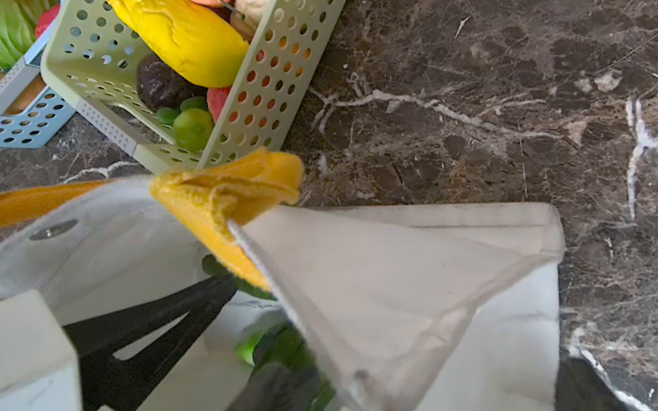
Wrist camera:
Measured from the camera, pixel (22, 263) is 21.1 centimeters away.
Relative to the camera, pixel (383, 133) sits at a depth of 34.2 centimeters.
Pixel (383, 133) and pixel (458, 69) are 7.4 centimeters apart.
The real-world distance between pixel (308, 177) and pixel (22, 263) is approximately 20.4 centimeters.
Looking through the camera, pixel (308, 177) is about 38.2 centimeters away.
